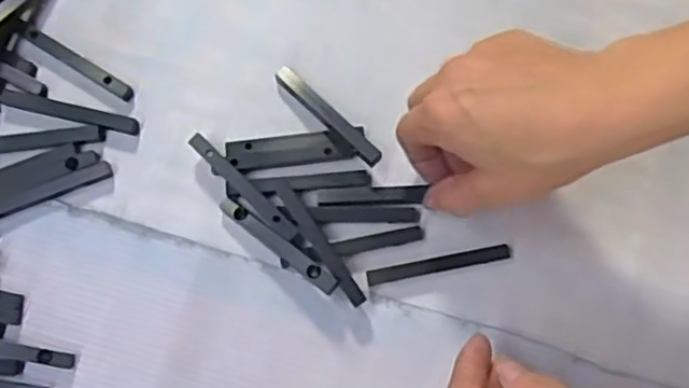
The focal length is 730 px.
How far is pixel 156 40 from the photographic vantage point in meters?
0.412

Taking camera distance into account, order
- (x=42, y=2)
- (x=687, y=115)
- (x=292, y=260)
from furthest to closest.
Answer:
(x=42, y=2) > (x=292, y=260) > (x=687, y=115)

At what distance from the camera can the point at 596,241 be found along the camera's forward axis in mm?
393

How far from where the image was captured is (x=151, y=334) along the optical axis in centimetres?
37.9

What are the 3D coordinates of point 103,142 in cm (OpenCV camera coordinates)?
(-13.1, -2.8, 39.7)

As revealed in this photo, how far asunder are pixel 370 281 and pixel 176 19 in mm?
185

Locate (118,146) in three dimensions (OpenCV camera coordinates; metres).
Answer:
(-0.123, -0.026, 0.398)

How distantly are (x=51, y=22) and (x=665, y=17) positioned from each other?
350mm

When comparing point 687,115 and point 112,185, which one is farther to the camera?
point 112,185

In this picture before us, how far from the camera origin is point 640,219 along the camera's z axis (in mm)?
396

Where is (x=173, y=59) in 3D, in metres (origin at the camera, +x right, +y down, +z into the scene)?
(-0.096, -0.076, 0.411)

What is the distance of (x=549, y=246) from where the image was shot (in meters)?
0.391

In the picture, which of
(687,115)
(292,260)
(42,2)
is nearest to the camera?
(687,115)

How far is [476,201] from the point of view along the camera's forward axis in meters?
0.344

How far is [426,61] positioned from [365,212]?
9.5 cm

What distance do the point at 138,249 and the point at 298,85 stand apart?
122 millimetres

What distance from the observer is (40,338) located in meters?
0.378

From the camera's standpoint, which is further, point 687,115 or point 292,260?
point 292,260

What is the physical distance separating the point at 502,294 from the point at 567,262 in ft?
0.130

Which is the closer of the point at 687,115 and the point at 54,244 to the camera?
the point at 687,115

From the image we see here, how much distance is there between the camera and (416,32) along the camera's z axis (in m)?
0.415

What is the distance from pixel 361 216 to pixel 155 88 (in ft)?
0.442

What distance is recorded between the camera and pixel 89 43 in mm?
407
